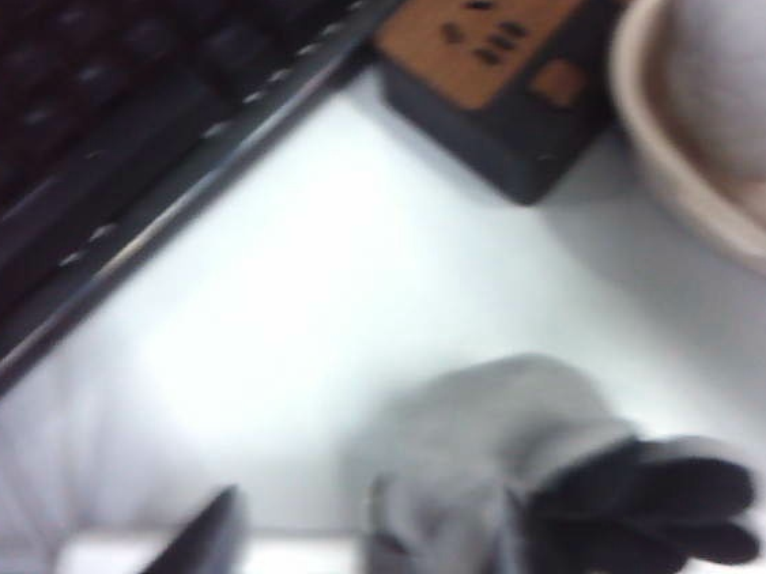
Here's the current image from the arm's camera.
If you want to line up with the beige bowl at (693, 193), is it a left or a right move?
right
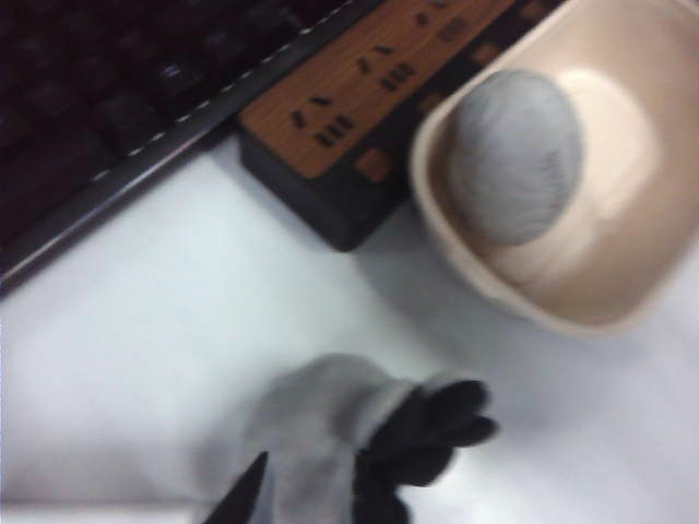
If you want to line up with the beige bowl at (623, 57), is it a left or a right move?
right
